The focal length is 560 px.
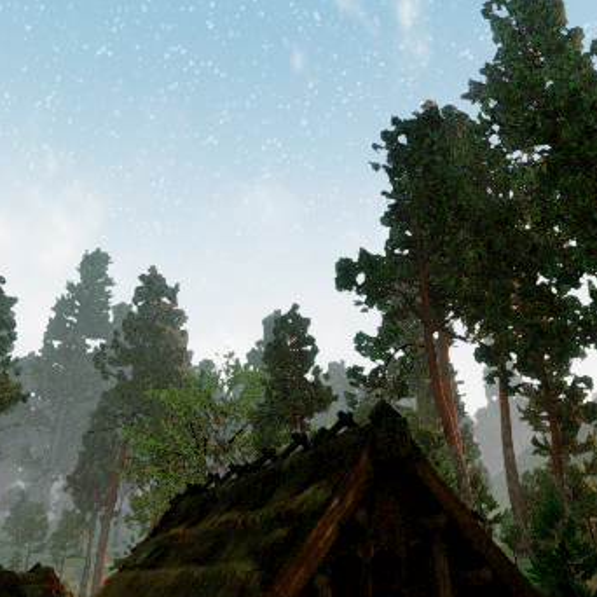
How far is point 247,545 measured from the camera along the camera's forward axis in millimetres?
9996

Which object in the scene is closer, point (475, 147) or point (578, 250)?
point (578, 250)

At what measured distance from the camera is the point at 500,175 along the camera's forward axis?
182 ft

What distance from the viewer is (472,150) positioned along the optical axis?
54.6 m

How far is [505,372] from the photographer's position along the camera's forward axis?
1341 inches

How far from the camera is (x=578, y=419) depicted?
53.1 metres

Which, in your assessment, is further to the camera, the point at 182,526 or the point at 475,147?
the point at 475,147

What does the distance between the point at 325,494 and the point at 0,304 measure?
73.5 meters

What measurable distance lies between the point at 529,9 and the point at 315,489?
62572 millimetres

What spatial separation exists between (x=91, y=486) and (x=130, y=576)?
245 ft

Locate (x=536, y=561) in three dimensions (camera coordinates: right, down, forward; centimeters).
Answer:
(882, 941, 2085)

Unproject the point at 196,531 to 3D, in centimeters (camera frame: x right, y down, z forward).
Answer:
(-202, 480, 1309)

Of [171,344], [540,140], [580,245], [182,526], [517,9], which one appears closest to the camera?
[182,526]

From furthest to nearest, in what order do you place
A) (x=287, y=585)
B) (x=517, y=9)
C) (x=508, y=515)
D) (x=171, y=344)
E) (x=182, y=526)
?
(x=171, y=344) → (x=517, y=9) → (x=508, y=515) → (x=182, y=526) → (x=287, y=585)

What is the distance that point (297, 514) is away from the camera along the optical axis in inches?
341

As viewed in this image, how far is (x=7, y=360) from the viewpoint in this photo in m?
75.2

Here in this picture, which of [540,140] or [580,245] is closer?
[580,245]

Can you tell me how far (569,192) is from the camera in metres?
31.6

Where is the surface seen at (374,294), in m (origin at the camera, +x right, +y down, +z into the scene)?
(6.11, -0.57, 43.08)

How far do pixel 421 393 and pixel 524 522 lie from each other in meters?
24.8

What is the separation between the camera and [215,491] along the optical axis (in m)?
14.8

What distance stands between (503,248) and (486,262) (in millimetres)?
1636

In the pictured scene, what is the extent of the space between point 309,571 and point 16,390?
6866 centimetres
